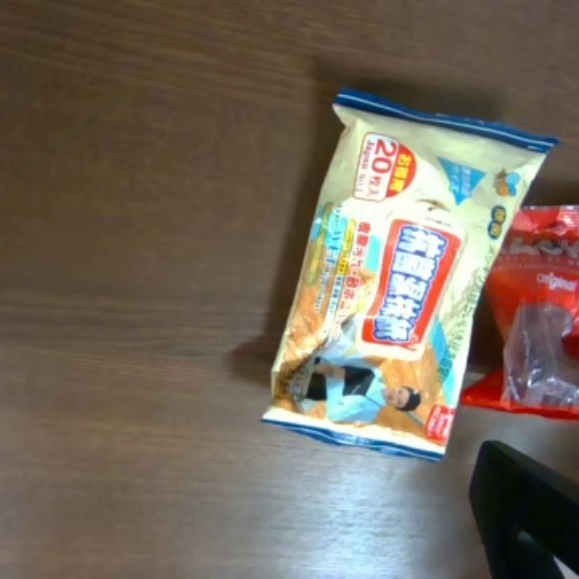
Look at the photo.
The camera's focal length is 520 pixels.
Question: How far in the gripper's pointing direction does the red snack packet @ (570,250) lie beyond the fingertips?
A: 25 cm
B: 48 cm
C: 13 cm
Answer: A

Question: What direction, left or right, puts the gripper in line with the red snack packet?
A: right
B: left
Answer: A

